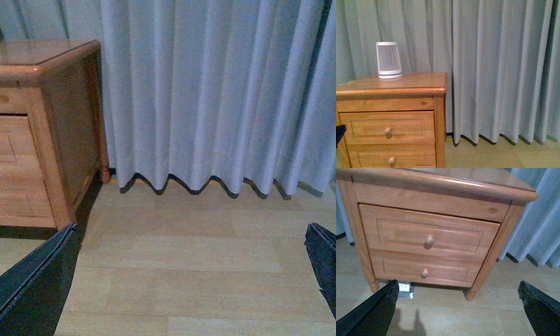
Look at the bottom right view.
**Question:** Measure the drawer @ (426, 233) to the white power strip @ (405, 288), straight line. Give it in centimetres. Number only.
**Answer:** 34.1

**Question:** i need the depth for pixel (521, 176)
Give it in centimetres. Number only.
**Answer:** 67.9

**Question:** Which is closer to the camera if you compare the white power strip @ (405, 288) and pixel (424, 224)?
**Answer:** pixel (424, 224)

**Question:** Which is farther away in this picture, pixel (468, 310) or the drawer @ (426, 233)?
**Answer:** pixel (468, 310)

